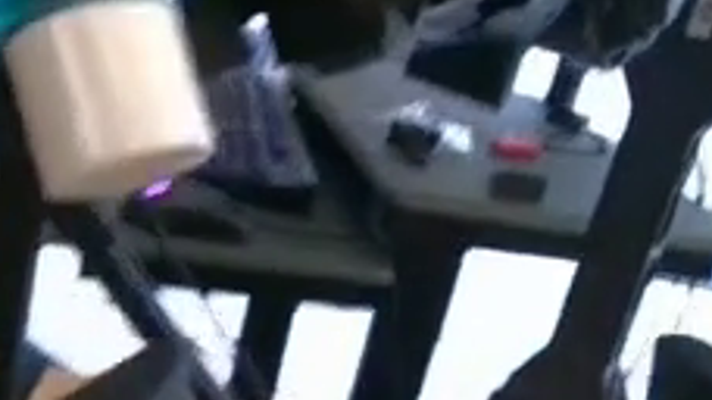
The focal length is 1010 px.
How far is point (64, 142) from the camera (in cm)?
11.9
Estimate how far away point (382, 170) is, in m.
1.031
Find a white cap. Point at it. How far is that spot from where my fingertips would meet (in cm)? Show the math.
Where the fingertips would meet: pixel (440, 370), depth ≈ 10.9 cm
White cap: pixel (104, 70), depth ≈ 12.0 cm
Ahead = object depth - fingertip depth = 12.0 - 10.9 = 1.1 cm
Right of the fingertips ≈ -3.9 cm
Down from the fingertips ≈ -3.4 cm
Straight-line distance = √(ahead² + right² + down²) = √(1.1² + (-3.9)² + (-3.4)²) = 5.3 cm
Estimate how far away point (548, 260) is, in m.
0.999
